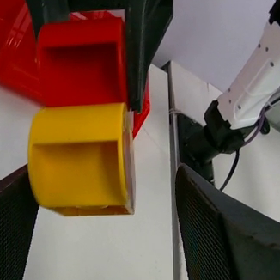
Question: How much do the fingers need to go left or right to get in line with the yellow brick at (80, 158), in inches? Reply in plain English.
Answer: About 0.3 in to the left, I think.

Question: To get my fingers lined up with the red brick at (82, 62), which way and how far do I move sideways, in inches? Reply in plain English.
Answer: Roughly 0.3 in to the left.

